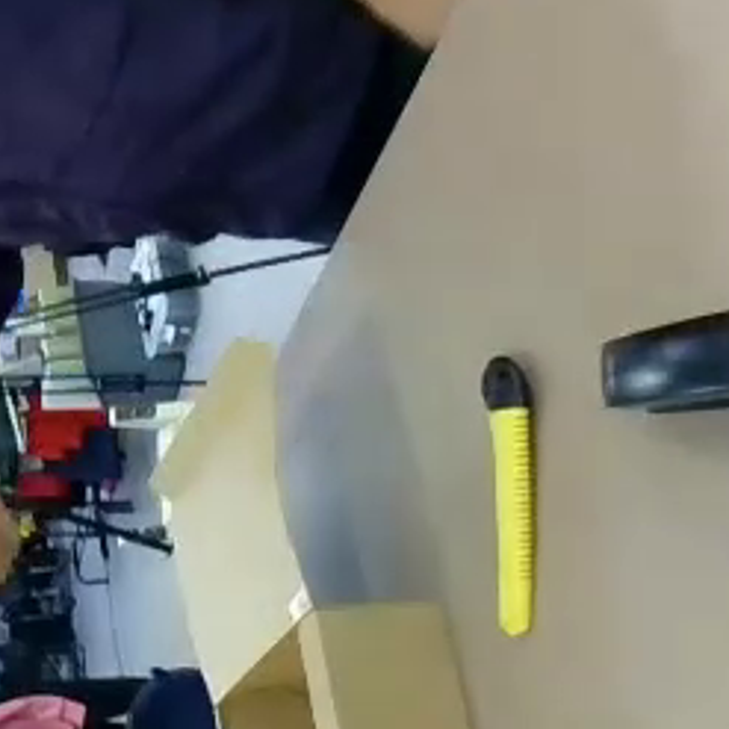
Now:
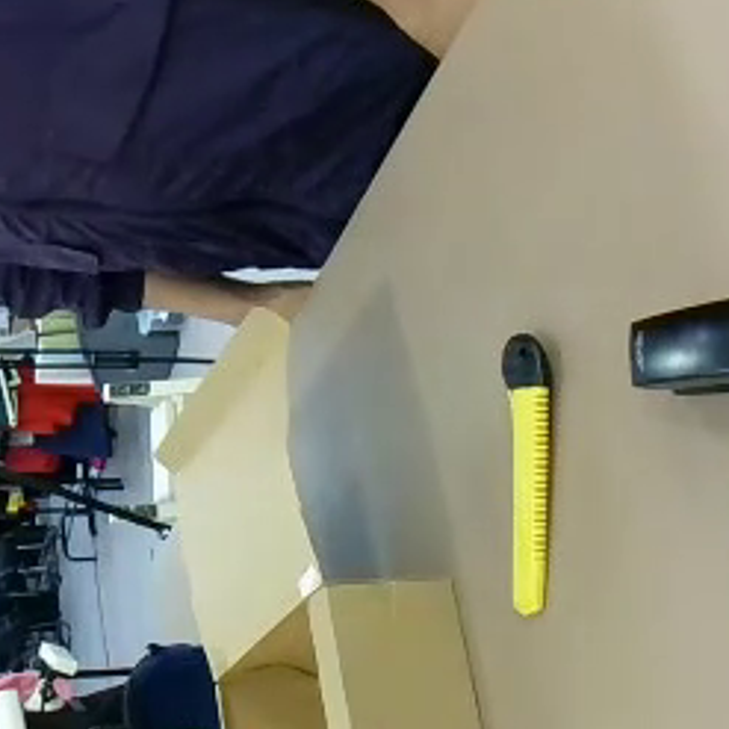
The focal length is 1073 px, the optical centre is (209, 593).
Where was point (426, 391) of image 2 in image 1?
[412, 413]
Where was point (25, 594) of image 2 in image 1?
[39, 618]
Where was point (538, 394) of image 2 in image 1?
[518, 415]
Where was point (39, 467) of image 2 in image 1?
[50, 492]
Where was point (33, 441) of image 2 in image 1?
[43, 466]
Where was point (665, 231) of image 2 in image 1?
[637, 250]
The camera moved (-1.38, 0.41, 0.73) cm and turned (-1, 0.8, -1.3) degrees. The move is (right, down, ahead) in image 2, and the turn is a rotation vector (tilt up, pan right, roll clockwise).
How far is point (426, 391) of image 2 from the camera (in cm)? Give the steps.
Same point in image 1: (412, 413)
Lens distortion: small
Corrected for the turn = (412, 413) rotated by (1, -0.8, 1.3) degrees = (401, 399)
Parallax in x = 401 − 426 = -25 px
Pixels from centre = 401 − 209 = 192 px
Depth = (focal length × move right − pixels from centre × move ahead) / parallax = (1073 × (-1.38) − 192 × 0.73) / (-25) = (-1480.74 − 140.16) / (-25) = -1620.9 / (-25) = 64.8 cm
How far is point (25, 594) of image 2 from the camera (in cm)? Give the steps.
Same point in image 1: (39, 618)
Lens distortion: small
Corrected for the turn = (39, 618) rotated by (1, -0.8, 1.3) degrees = (23, 595)
Parallax in x = 23 − 25 = -2 px, too small to triangulate
Depth ≈ 671.9 cm
